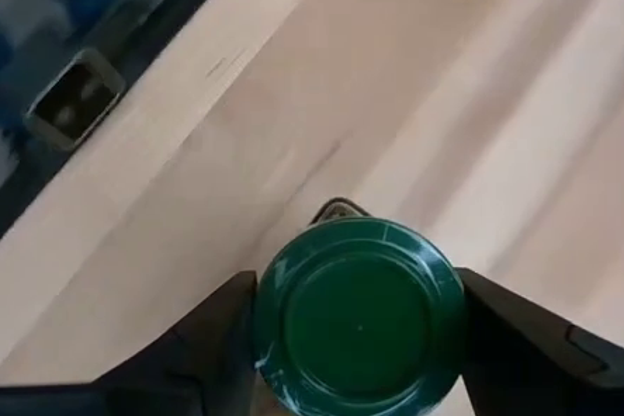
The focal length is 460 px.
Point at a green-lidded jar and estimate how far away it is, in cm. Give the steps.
Pixel: (360, 302)
Opposite edges: (255, 325), (465, 325)
Apparent span = 465 - 255 = 210 px
Physical span ~ 4.1 cm
Distance = focal length * physical span / apparent span = 460 * 4.1 / 210 = 9.0 cm
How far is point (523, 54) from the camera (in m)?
0.270
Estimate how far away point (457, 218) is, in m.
0.256
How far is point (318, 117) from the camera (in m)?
0.261
